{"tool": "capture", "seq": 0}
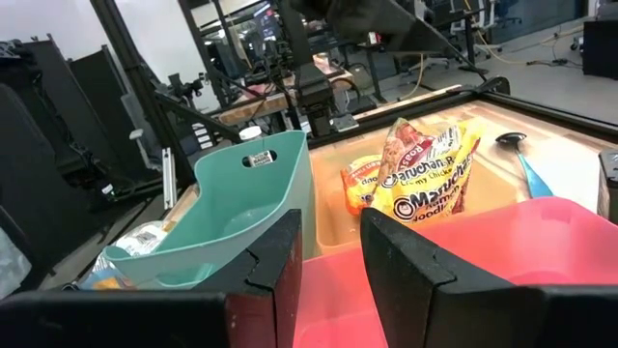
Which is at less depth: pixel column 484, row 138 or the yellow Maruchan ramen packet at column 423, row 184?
the yellow Maruchan ramen packet at column 423, row 184
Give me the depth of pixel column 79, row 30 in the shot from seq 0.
3.23 m
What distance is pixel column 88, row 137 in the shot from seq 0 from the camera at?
3.01 m
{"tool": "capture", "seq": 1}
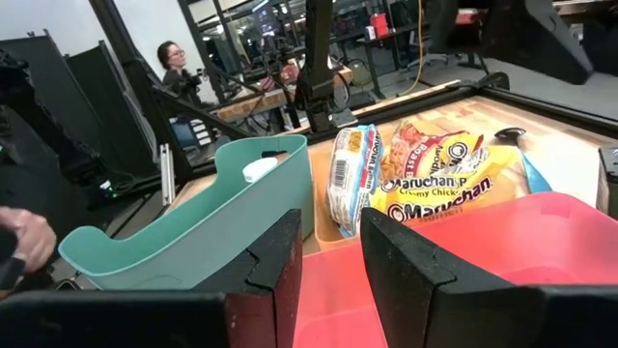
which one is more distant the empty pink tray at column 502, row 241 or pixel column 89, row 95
pixel column 89, row 95
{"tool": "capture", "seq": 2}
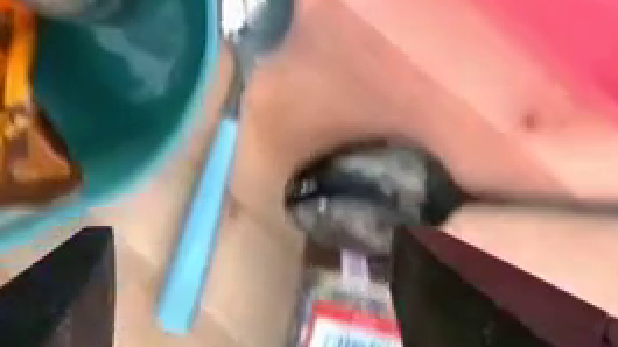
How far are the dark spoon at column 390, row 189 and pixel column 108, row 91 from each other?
0.12 m
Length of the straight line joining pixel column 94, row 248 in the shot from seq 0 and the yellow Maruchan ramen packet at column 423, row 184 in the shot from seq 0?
3.20 m
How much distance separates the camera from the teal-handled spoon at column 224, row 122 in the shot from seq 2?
0.31 m
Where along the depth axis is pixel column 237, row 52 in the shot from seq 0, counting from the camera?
3.34 m
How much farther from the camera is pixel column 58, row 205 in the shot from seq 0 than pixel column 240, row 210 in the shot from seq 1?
2.41 m
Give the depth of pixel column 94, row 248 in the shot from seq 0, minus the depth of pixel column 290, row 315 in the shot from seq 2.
2.39 m
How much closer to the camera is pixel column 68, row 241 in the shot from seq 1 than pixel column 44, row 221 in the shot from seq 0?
2.23 m
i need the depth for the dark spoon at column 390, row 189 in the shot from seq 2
0.30 m
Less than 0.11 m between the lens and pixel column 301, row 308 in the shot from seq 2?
no
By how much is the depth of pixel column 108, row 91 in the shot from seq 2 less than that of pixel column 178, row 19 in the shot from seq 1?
2.94 m
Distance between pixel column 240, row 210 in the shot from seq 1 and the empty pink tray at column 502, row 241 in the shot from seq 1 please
0.23 m
